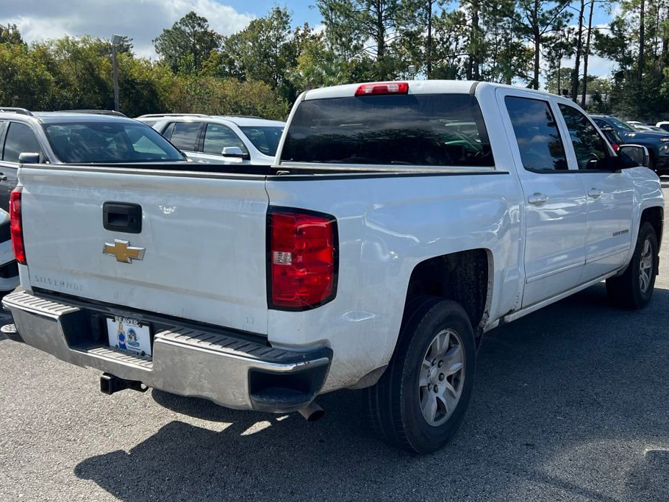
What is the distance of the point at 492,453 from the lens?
142 inches

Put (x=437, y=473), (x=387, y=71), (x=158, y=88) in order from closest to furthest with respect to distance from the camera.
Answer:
1. (x=437, y=473)
2. (x=158, y=88)
3. (x=387, y=71)

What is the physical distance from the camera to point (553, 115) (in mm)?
4974

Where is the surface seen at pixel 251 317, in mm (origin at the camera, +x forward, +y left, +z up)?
(2879, 348, -278)

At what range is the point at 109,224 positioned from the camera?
10.7 feet

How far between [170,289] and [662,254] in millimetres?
7970

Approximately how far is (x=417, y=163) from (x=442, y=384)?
1514 mm

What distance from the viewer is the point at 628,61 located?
47715mm

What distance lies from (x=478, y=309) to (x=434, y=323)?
739 millimetres

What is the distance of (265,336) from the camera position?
2863 millimetres

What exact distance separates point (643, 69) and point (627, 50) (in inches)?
70.9

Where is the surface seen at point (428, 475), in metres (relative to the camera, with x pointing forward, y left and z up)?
(3.38, -0.46, -1.11)

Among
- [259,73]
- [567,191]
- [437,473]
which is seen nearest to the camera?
[437,473]

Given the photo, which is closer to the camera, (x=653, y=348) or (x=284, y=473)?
(x=284, y=473)

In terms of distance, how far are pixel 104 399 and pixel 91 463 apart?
0.85 m

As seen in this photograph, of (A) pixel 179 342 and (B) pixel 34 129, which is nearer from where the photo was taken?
(A) pixel 179 342

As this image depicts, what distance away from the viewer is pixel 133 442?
149 inches

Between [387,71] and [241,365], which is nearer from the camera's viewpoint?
[241,365]

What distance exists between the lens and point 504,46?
4491 centimetres

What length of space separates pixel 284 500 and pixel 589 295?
4.77m

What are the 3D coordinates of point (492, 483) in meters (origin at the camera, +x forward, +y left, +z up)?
(3.29, -0.76, -1.12)

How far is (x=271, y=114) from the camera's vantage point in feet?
125

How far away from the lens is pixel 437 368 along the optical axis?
3.65 m
